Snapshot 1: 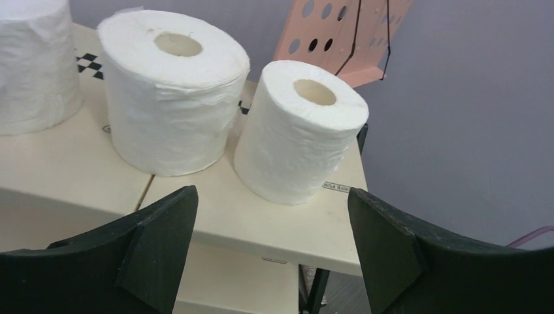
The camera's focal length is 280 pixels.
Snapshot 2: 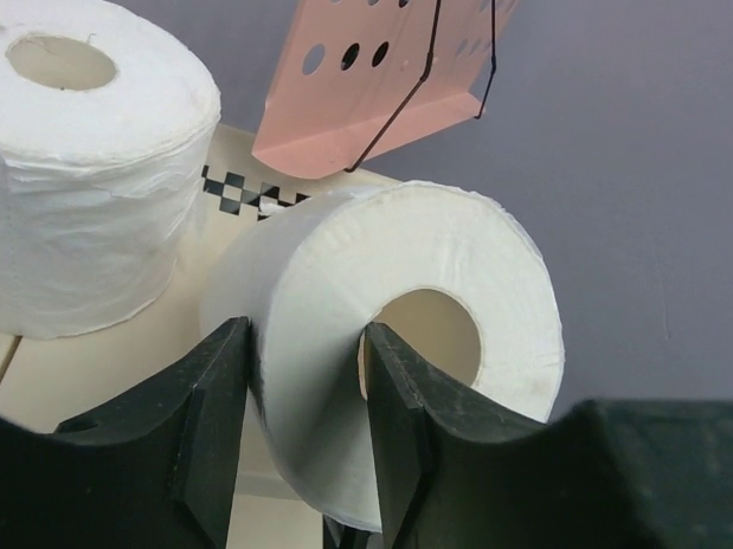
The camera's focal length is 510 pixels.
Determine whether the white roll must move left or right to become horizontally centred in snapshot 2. right
